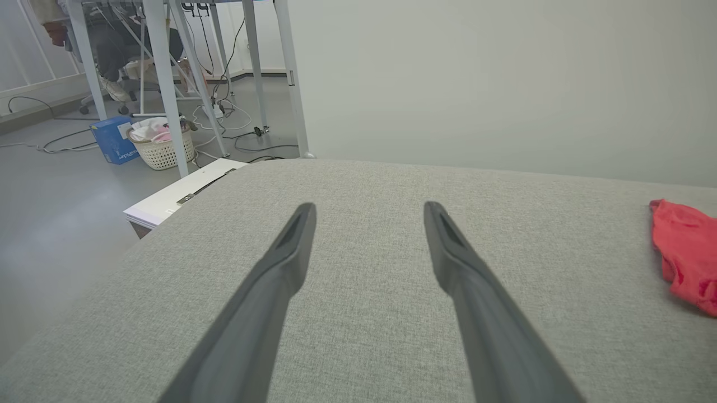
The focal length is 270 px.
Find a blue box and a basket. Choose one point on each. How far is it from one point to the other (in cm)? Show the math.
Blue box: at (110, 129), depth: about 124.2 cm
Basket: at (158, 154), depth: about 119.3 cm
Offset in the image plane: about 30.4 cm
Depth offset = 124.2 - 119.3 = 4.9 cm
Straight-line distance = sqrt(offset in the image plane^2 + depth offset^2) = sqrt(30.4^2 + 4.9^2) = 30.8 cm
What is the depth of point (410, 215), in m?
0.308
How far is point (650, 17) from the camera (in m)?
0.422
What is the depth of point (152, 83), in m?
2.003
